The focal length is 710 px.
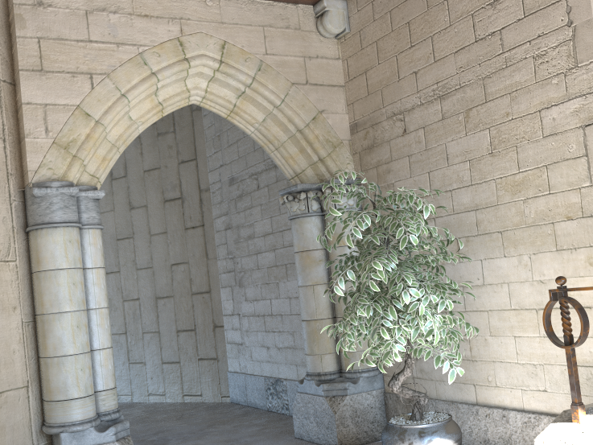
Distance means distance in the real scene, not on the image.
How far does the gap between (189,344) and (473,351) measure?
12.7ft

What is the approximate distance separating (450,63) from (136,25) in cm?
184

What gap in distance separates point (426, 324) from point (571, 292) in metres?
0.71

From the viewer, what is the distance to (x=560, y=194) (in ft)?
11.2

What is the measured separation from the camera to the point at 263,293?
20.3 ft

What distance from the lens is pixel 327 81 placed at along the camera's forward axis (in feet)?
16.0

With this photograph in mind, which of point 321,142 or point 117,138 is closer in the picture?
point 117,138

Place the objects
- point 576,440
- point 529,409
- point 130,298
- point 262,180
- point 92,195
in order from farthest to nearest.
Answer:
point 130,298, point 262,180, point 92,195, point 529,409, point 576,440

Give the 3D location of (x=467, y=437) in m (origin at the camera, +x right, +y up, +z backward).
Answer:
(0.96, -1.21, -4.00)

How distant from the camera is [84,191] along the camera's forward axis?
4.06m

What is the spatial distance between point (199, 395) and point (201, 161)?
7.74ft

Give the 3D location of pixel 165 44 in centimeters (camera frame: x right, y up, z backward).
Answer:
(-79, 107, -432)

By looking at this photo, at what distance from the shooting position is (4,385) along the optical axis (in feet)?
11.9

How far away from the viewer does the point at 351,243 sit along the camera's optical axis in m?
3.40

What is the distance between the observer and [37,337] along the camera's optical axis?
12.7 feet

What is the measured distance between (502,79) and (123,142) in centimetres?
219

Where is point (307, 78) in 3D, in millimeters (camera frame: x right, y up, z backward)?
(74, 959, -4787)

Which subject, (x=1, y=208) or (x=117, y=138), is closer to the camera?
(x=1, y=208)

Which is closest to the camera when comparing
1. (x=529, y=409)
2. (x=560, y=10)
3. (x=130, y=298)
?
(x=560, y=10)

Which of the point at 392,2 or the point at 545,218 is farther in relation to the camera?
the point at 392,2

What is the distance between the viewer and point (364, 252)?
368 cm

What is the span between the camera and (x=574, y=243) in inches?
132

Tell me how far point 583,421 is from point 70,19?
3.35 metres
